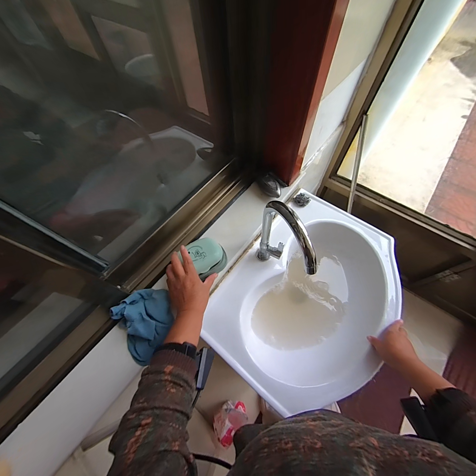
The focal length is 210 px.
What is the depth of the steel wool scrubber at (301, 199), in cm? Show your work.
Edge pixels: (296, 194), (307, 204)
Actual span ≈ 5.3 cm
Span in the image = √((307 − 296)² + (204 − 194)²) = 15 px
Depth = focal length × actual span / span in the image = 210 × 5.3 / 15 = 74.2 cm
